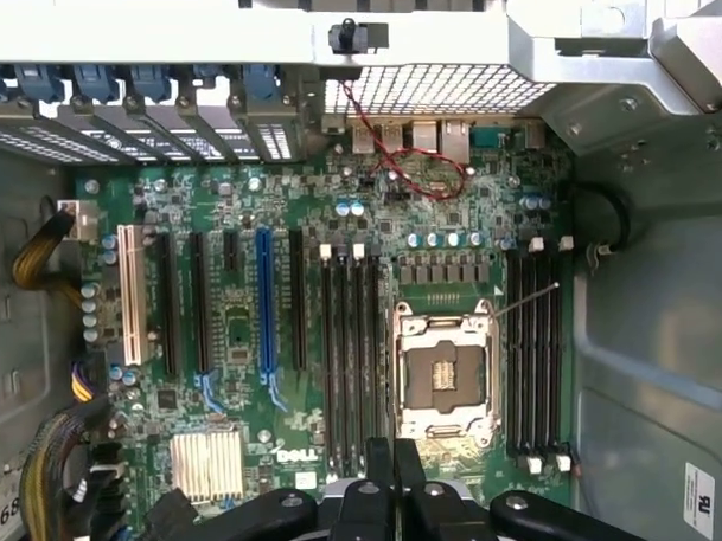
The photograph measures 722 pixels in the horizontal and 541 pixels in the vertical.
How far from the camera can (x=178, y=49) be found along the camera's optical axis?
145 mm

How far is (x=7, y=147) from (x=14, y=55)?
0.360ft

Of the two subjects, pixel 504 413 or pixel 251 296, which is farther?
pixel 504 413

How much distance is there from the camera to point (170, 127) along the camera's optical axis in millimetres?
210

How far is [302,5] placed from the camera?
31.2cm

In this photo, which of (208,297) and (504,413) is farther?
(504,413)

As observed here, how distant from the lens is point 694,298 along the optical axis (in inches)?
8.50

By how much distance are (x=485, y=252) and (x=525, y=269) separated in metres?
0.029

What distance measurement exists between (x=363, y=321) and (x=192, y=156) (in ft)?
0.481

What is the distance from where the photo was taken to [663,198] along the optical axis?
23.5cm

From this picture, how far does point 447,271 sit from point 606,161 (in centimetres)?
11.5

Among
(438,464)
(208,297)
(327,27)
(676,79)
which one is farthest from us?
(438,464)

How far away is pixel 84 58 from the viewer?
0.467 ft

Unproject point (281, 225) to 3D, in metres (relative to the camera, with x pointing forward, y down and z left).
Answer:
(0.300, -0.029, 0.051)

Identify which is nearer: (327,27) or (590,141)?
(327,27)

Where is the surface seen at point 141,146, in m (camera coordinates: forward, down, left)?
(0.245, -0.066, 0.116)

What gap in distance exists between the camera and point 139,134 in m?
0.220

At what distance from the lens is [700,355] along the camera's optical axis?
21.3 centimetres

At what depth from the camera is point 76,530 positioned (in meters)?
0.258

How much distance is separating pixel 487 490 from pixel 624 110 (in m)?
0.254

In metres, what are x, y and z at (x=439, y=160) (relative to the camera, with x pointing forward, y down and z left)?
(0.306, -0.072, -0.051)

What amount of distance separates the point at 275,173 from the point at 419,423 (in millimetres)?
190

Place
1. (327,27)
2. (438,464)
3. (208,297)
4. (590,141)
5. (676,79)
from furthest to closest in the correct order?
(438,464) → (208,297) → (590,141) → (676,79) → (327,27)
